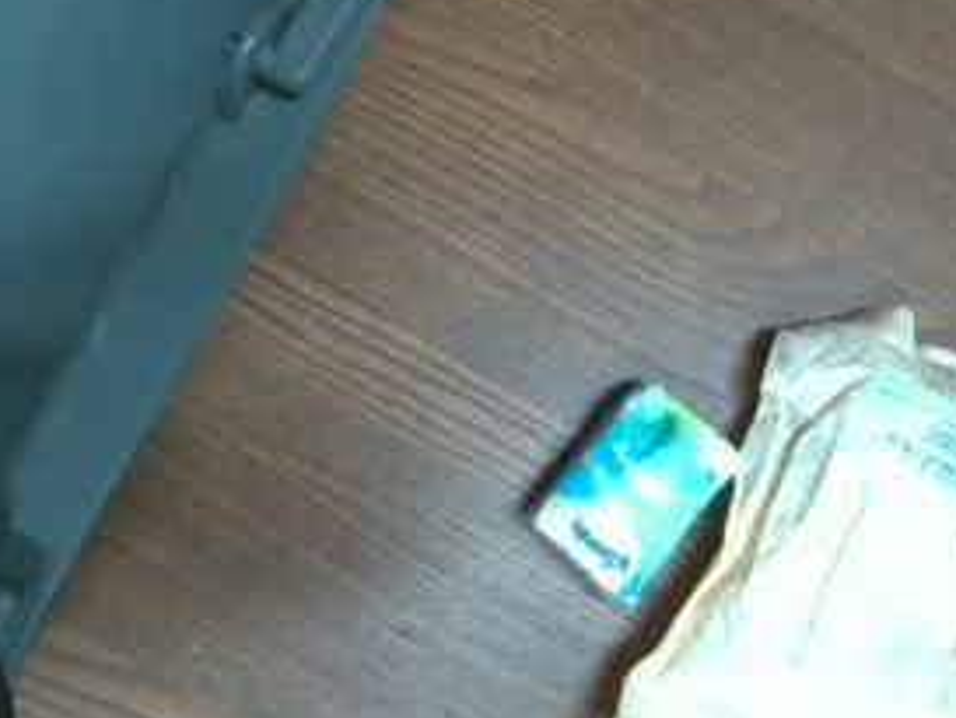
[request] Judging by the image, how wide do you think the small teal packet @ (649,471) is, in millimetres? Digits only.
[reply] 51
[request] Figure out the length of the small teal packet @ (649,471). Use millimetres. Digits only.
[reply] 73
